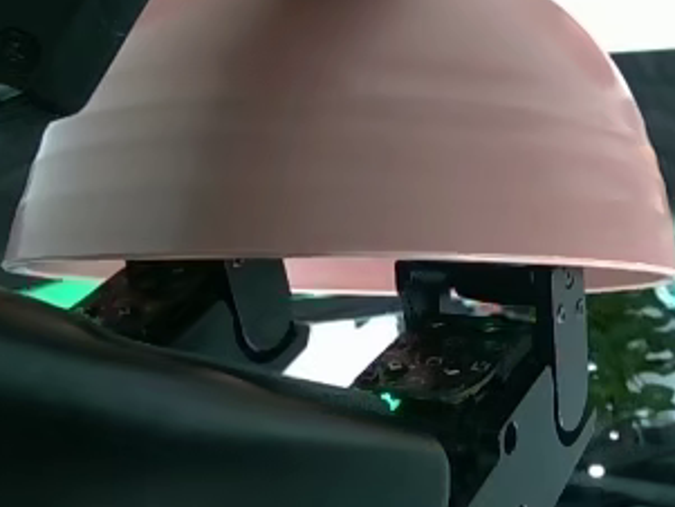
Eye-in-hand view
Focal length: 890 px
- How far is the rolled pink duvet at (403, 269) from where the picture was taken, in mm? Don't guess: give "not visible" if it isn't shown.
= not visible
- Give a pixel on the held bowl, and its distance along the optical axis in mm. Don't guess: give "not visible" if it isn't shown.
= (346, 133), 109 mm
